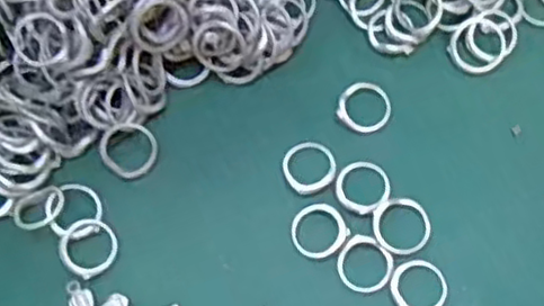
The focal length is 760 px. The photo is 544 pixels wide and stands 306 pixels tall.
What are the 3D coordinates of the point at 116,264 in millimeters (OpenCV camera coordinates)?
(-59, 43, 293)

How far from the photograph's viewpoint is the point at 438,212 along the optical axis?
0.953ft

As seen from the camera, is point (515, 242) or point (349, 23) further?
point (349, 23)

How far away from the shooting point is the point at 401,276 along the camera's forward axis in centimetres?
28.1

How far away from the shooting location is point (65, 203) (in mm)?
299

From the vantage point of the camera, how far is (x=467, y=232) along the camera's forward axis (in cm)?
28.7

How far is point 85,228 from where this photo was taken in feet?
0.975

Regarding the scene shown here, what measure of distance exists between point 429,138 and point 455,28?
0.048m

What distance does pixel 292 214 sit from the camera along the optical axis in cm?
29.5

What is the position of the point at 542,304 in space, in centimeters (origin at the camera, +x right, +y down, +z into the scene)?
(10.1, 5.7, 27.6)

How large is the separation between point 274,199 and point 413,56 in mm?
84

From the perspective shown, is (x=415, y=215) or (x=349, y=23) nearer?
(x=415, y=215)

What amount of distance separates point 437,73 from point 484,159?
1.62 inches

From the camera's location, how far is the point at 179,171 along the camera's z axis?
305 mm

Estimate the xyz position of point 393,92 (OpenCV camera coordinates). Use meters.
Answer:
(0.050, -0.025, 0.309)

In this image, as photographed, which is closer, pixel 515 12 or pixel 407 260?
pixel 407 260

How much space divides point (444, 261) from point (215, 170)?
0.097 metres

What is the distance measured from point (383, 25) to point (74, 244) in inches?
6.01

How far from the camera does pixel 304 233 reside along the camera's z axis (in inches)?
11.48

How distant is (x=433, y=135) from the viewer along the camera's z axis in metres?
0.301

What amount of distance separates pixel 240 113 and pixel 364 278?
0.085 metres
